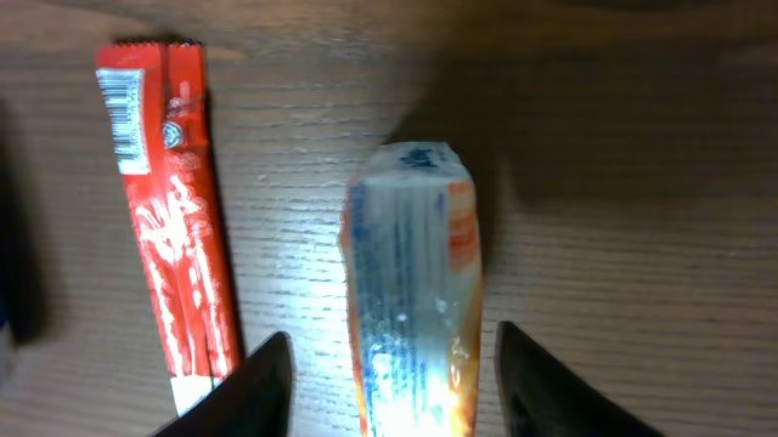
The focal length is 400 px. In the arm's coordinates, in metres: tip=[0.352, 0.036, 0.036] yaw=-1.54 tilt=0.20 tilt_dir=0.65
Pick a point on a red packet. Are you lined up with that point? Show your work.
Red packet: at (150, 73)
Where the gripper would land: (384, 361)
Gap right in the picture ≈ -0.077 m
Gap up in the picture ≈ 0.069 m
Picture right, in the arm's axes = (cos(yaw), sin(yaw)) = (cos(-1.54), sin(-1.54)) = (0.031, -1.000)
Picture up, in the arm's axes = (-sin(yaw), cos(yaw)) = (1.000, 0.031)
Move = gap right · picture right + gap up · picture up = -0.077 · (0.031, -1.000) + 0.069 · (1.000, 0.031) = (0.067, 0.079) m
Target = tip + move = (0.352, 0.036) + (0.067, 0.079) = (0.419, 0.115) m
Length of the move = √(0.067² + 0.079²) = 0.104 m
Lined up (within 0.02 m)? 0.104 ≥ 0.02, so no
